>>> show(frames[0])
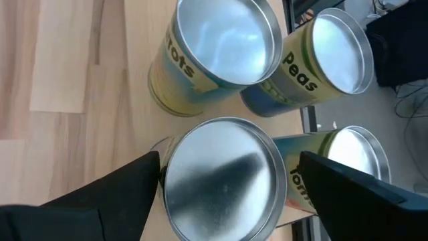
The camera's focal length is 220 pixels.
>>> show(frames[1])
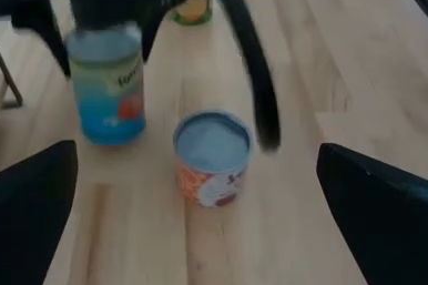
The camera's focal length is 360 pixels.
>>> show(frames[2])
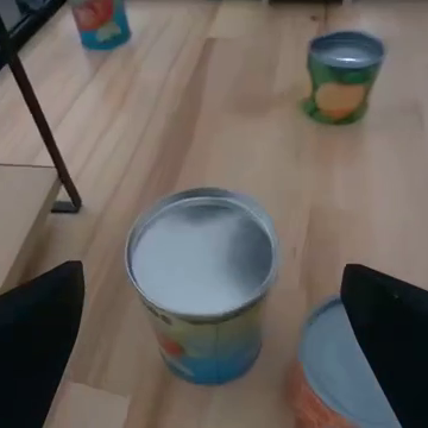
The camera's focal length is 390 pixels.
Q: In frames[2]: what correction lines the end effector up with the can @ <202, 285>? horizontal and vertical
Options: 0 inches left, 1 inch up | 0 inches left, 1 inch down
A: 0 inches left, 1 inch down
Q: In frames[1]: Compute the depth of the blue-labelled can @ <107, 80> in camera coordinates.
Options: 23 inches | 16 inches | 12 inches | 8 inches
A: 12 inches
